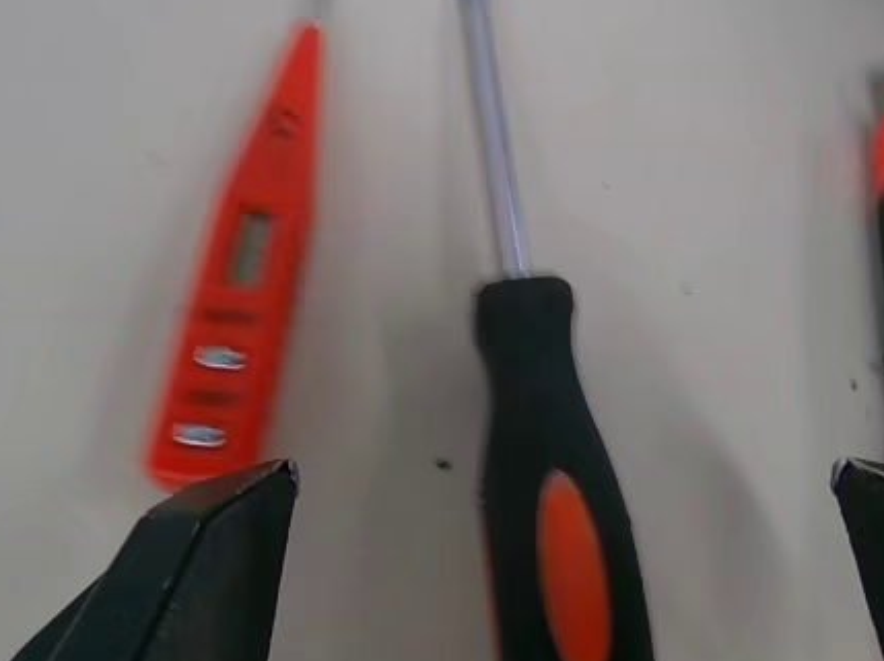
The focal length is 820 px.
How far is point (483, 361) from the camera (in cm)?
14.1
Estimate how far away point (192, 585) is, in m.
0.069
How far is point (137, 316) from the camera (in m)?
0.144
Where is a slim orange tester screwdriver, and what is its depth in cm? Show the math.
Position in the image: (217, 408)
Endpoints: (212, 222), (305, 247)
Apparent size = sqrt((305 - 212)^2 + (247 - 222)^2) = 96 px
Physical size: about 1.6 cm
Distance from the camera = focal length * physical size / apparent size = 820 * 1.6 / 96 = 13.7 cm
